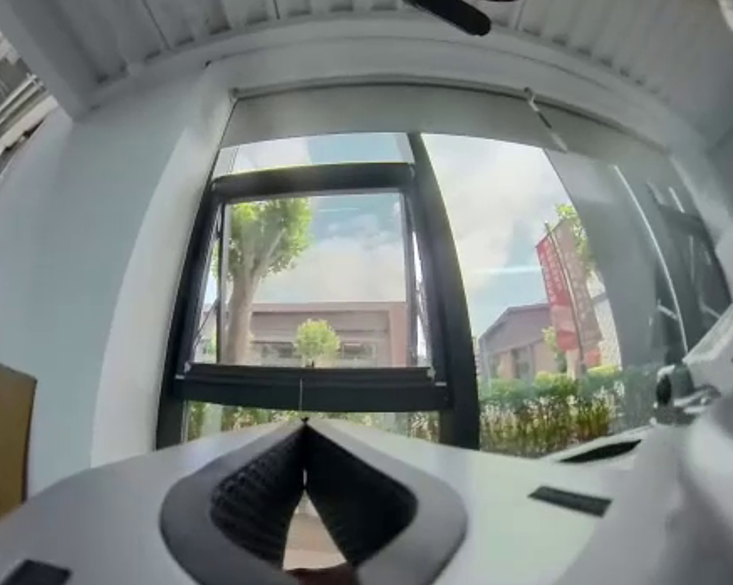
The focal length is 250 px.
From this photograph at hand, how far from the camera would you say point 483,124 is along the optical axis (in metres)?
1.093

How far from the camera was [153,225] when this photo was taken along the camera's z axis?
57.0 centimetres

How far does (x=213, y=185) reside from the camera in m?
0.901

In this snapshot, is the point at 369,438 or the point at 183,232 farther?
the point at 183,232

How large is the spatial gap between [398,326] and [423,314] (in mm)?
92

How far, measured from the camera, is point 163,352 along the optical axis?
0.614 metres

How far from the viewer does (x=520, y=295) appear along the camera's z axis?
0.894m

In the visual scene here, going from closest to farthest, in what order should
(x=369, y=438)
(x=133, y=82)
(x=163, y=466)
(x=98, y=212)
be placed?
(x=163, y=466) → (x=369, y=438) → (x=98, y=212) → (x=133, y=82)

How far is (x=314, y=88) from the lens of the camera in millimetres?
1125

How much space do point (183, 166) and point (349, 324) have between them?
84.4cm

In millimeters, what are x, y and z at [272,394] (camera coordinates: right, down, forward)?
(-259, 299, 661)

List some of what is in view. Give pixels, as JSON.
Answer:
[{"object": "window", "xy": [306, 265]}]

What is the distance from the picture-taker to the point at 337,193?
101.4 cm

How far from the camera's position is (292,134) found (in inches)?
38.26

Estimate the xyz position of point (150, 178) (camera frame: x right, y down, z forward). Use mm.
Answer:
(-676, -386, 582)

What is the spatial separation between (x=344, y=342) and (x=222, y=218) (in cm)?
72.8

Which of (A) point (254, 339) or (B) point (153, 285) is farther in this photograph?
(A) point (254, 339)

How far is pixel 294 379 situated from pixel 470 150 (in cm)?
120.4
